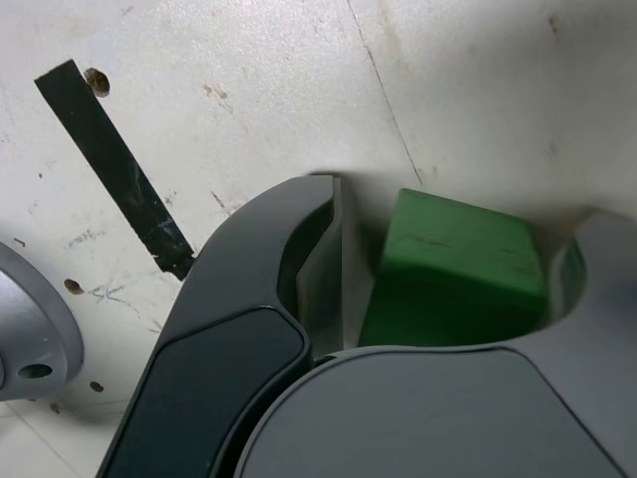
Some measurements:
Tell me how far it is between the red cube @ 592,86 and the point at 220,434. I can't see the red cube here.
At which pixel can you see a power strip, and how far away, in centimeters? There isn't a power strip in this view.
